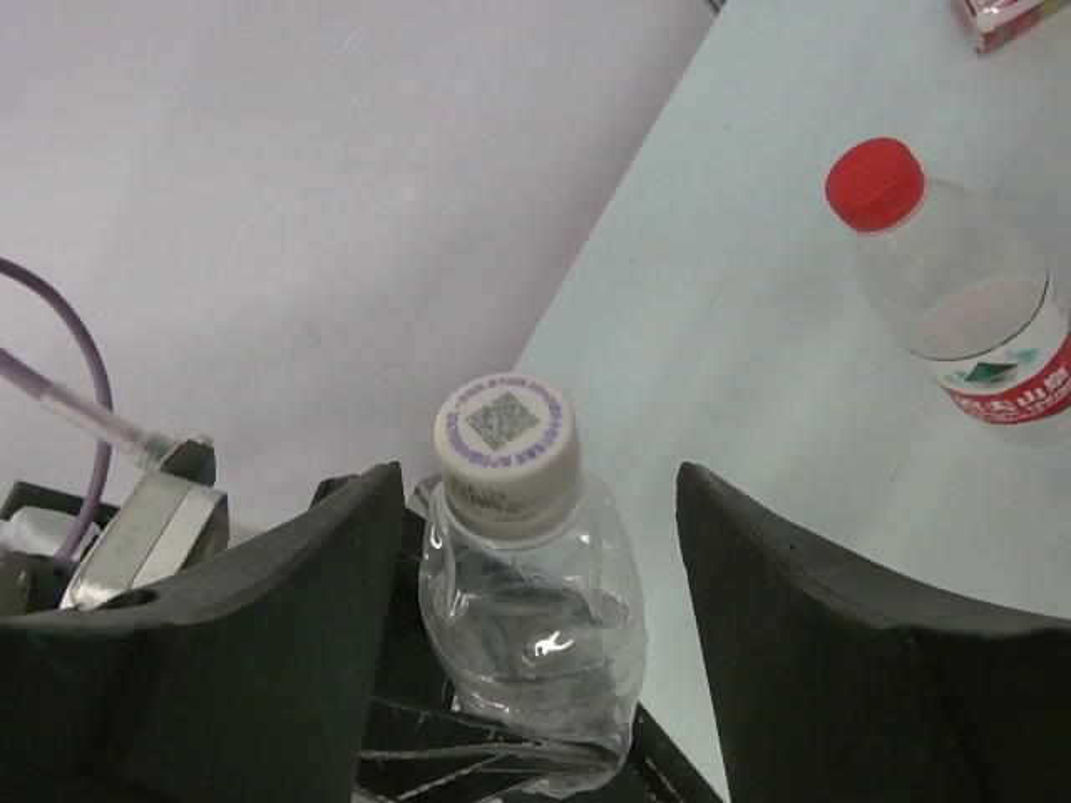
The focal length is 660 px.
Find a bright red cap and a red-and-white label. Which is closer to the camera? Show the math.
Bright red cap: at (876, 184), depth ≈ 23.6 cm
Red-and-white label: at (1016, 383), depth ≈ 30.3 cm
Depths: 23.6 < 30.3
Answer: bright red cap
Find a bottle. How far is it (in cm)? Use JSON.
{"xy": [954, 280], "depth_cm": 25.9}
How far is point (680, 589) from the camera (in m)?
0.508
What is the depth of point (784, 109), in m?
0.632
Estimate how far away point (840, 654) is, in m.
0.067
